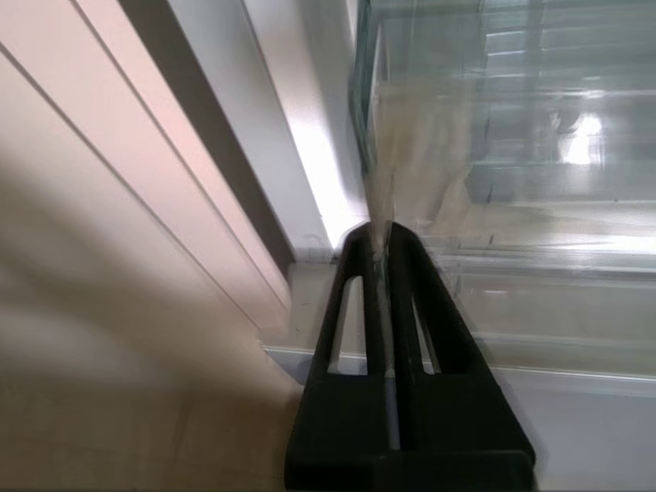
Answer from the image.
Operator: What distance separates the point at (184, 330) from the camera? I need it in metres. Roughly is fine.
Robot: 0.53 metres
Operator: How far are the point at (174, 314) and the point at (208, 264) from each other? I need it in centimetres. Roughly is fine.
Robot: 14 centimetres
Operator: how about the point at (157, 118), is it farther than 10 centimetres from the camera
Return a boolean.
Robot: True
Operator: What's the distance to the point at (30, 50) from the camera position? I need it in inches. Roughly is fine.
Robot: 8 inches
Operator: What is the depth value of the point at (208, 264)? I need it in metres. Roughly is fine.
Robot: 0.38 metres
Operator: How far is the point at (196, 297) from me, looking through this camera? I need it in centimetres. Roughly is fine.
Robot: 44 centimetres
